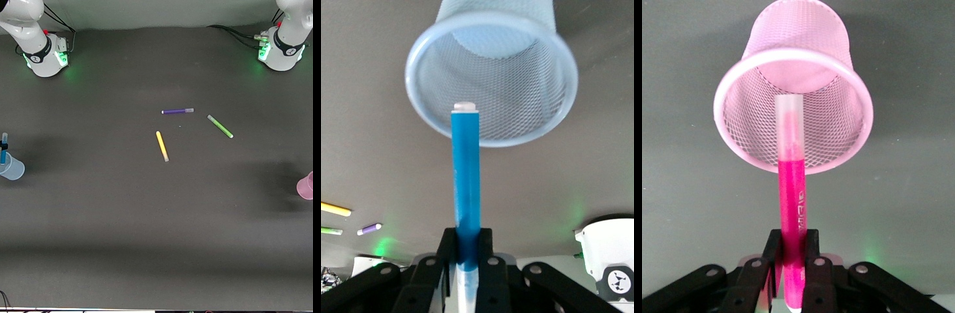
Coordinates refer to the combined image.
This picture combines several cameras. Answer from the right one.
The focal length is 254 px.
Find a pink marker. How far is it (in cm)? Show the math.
Location: (792, 195)
Edge pixels: (779, 204), (806, 202)
Apparent span = √((806 − 779)² + (204 − 202)²) = 27 px
Physical span ≈ 1.5 cm
Distance = focal length × physical span / apparent span = 254 × 1.5 / 27 = 14.1 cm
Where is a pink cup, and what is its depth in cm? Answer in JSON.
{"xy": [822, 104], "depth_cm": 21.8}
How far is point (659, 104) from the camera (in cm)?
25.0
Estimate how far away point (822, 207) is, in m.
0.390
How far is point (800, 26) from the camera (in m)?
0.142
